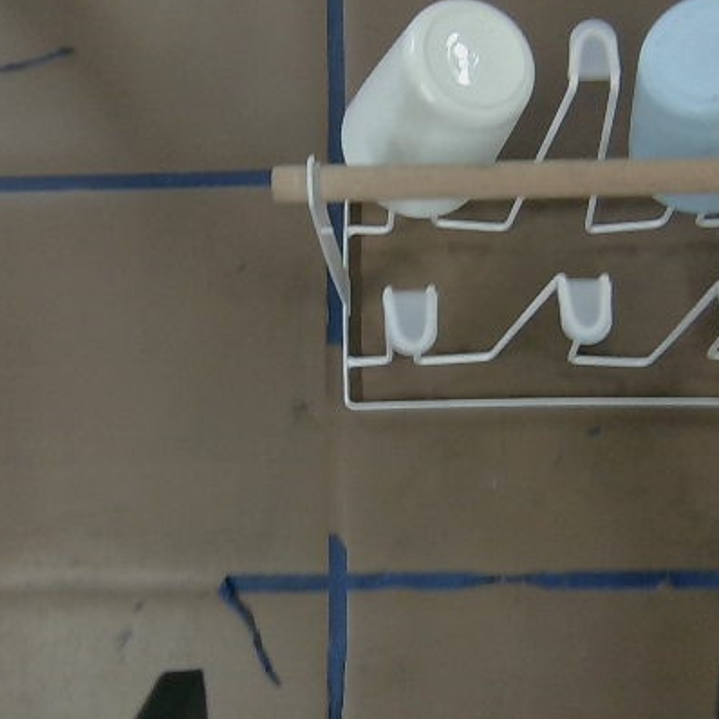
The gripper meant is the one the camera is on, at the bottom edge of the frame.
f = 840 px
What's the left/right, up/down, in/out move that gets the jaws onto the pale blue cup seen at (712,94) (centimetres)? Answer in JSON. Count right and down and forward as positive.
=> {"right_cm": 11.8, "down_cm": -15.5, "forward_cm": 20.5}
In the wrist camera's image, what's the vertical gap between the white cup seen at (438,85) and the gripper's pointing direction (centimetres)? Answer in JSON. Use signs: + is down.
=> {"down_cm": -15.6}
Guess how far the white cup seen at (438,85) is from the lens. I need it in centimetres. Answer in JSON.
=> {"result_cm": 33.5}
